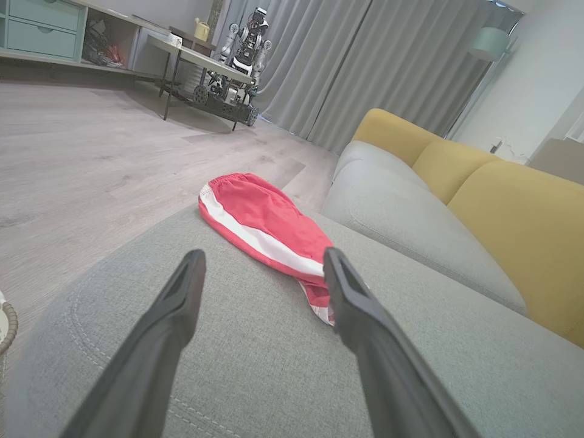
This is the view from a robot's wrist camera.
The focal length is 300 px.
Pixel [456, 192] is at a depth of 171 cm.
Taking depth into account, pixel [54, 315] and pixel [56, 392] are 6 cm apart.
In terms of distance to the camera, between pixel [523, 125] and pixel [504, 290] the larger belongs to pixel [523, 125].
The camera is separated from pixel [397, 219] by 87 cm.
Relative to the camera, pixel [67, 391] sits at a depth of 20 cm.
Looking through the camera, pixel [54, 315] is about 23 cm away.
